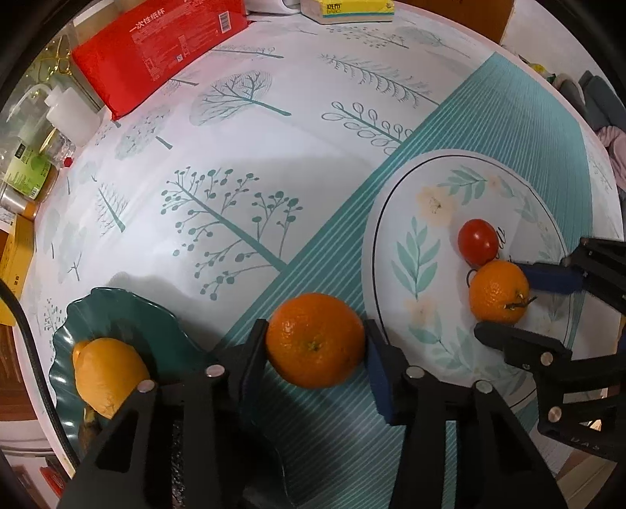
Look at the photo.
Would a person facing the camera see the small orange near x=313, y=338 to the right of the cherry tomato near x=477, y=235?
Yes.
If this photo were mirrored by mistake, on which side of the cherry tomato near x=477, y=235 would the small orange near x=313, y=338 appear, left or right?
Right.
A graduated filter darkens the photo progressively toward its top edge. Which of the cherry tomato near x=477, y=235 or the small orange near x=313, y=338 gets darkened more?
The cherry tomato.
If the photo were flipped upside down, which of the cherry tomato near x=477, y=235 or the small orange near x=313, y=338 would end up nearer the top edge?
The small orange.
